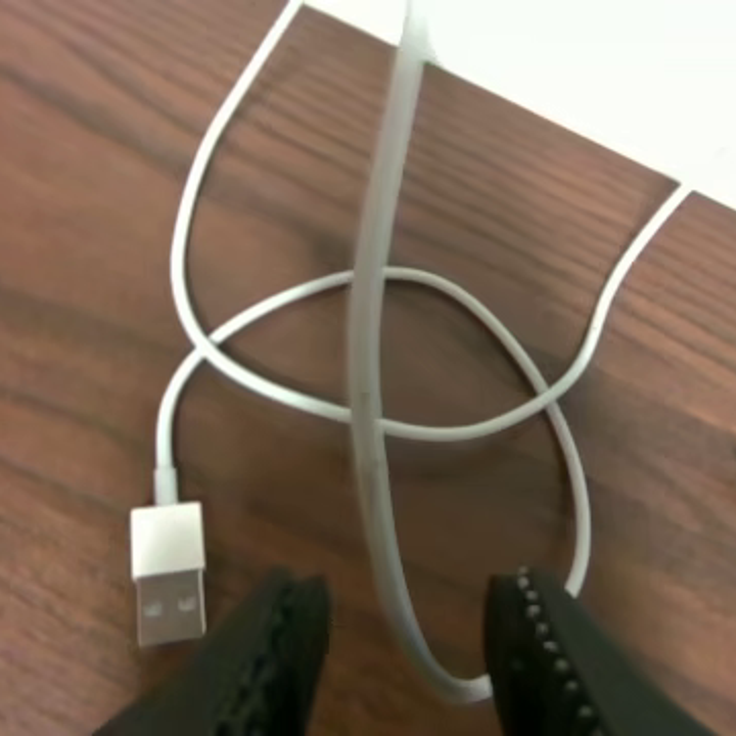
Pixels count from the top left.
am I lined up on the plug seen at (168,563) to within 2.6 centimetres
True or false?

False

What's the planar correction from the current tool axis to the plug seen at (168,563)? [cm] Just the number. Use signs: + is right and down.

-4.8, 2.2

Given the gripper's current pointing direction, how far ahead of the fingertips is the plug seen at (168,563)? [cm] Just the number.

3.2

